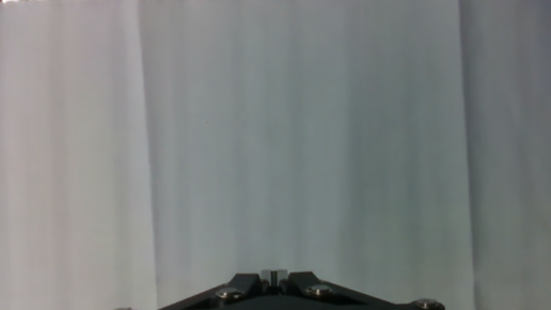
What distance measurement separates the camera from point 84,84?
1.067ft

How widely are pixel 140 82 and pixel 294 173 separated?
12.1 cm

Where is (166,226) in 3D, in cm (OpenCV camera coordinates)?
(-7.4, 4.8, 32.9)

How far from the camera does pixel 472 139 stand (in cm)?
33.7

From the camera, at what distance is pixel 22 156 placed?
0.32m

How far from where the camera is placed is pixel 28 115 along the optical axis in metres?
0.32

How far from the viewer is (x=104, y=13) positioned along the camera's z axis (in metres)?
0.33

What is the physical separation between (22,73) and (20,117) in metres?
0.03

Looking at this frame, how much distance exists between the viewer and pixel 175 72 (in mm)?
328

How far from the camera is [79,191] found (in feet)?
1.07

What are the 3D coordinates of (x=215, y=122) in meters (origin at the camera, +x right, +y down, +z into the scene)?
(-0.041, -0.022, 0.329)

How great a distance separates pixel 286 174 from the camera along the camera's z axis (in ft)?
1.09

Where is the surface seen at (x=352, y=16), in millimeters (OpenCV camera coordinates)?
(54, -96, 332)

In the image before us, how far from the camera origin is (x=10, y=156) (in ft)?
1.06

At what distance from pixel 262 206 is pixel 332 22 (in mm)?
136

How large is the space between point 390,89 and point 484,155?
0.266 feet

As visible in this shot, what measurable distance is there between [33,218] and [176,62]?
14.0 cm

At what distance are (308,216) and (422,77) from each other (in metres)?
0.12
